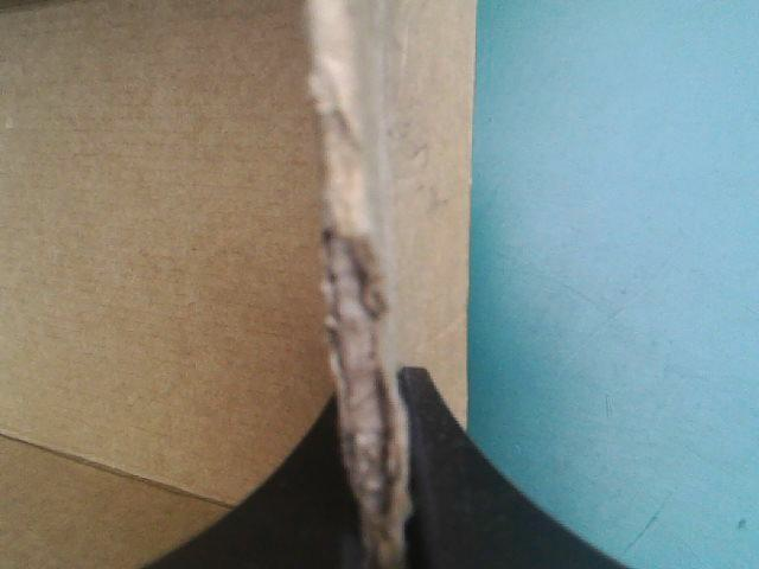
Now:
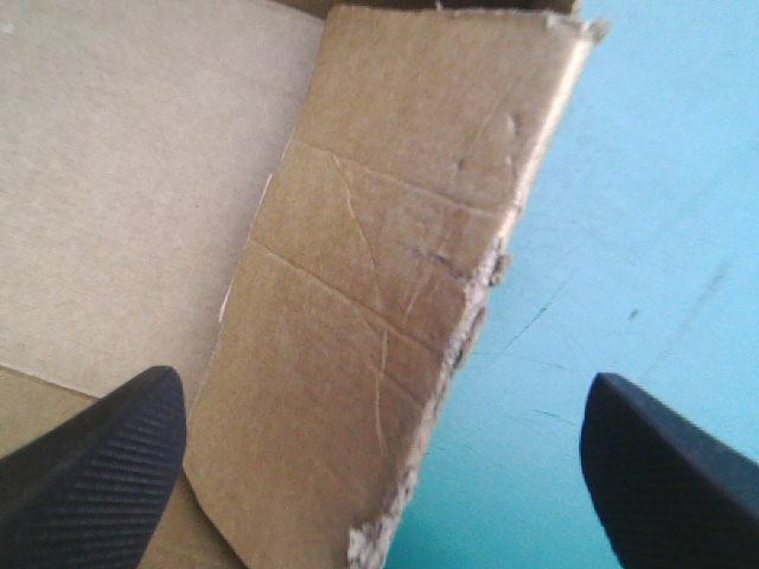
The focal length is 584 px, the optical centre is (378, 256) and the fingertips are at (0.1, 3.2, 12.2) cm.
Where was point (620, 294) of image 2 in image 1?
[726, 504]
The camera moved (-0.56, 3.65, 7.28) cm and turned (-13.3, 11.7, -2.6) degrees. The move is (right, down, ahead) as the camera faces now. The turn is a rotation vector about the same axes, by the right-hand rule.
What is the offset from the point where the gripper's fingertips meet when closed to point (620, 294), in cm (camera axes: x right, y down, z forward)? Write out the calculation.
Match in image 1: (726, 504)
Lens distortion: small
Without the rotation = (726, 504) rotated by (13.3, -11.7, 2.6) degrees = (557, 352)
Shift in x = 557 - 620 = -63 px
Pixels from centre = 557 - 378 = 179 px
Depth = (focal length * move right - pixels from centre * move ahead) / shift = (584 * (-0.56) - 179 * 7.28) / (-63) = (-327.04 - 1303.12) / (-63) = -1630.16 / (-63) = 25.9 cm
Right of the camera = (x - centre x) * depth / focal length = (620 - 378) * 25.9 / 584 = 10.7 cm
Down from the camera = (y - centre y) * depth / focal length = (294 - 256) * 25.9 / 584 = 1.7 cm
Offset = (right, down, depth) - fingertips = (10.7, 1.7, 25.9) - (0.1, 3.2, 12.2) = (10.6, -1.5, 13.7) cm
Is that point where the fingertips would close? no
